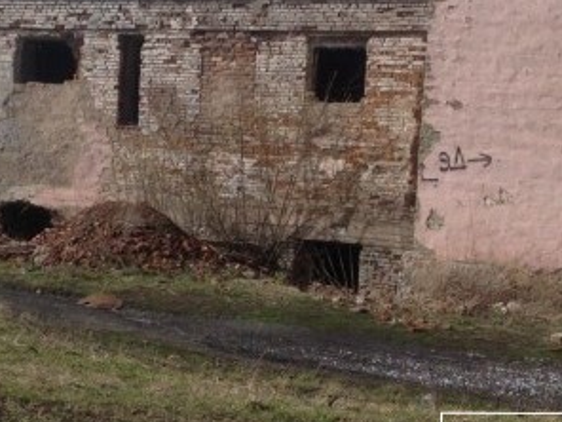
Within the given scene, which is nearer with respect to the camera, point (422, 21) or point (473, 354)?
point (473, 354)

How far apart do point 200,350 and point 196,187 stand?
17.2ft

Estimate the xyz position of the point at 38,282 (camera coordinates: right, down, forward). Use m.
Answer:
(-2.50, 0.74, 11.03)

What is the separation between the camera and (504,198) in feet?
36.7

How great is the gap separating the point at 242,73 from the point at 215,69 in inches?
14.4

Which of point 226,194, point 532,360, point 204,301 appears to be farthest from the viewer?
point 226,194

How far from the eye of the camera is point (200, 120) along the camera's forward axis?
13.3 m

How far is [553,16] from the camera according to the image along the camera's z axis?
35.5 feet

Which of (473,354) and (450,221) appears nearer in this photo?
(473,354)

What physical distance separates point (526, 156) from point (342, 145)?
2298 mm

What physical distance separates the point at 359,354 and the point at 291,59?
521 centimetres

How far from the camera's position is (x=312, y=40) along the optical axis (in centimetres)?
1271

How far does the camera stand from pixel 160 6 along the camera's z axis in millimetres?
13385

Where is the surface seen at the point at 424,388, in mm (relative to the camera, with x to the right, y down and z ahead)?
(930, 1162, 7264)

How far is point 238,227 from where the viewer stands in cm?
1306

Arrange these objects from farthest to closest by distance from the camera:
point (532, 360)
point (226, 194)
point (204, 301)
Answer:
point (226, 194) → point (204, 301) → point (532, 360)

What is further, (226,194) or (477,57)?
(226,194)

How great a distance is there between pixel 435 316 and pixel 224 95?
14.4ft

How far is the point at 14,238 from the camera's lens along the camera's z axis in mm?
14505

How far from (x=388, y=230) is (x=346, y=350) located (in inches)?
157

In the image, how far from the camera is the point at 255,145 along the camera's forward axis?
42.6 ft

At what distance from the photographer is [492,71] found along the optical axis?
1110cm

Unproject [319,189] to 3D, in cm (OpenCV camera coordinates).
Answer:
(45, -26, 1268)
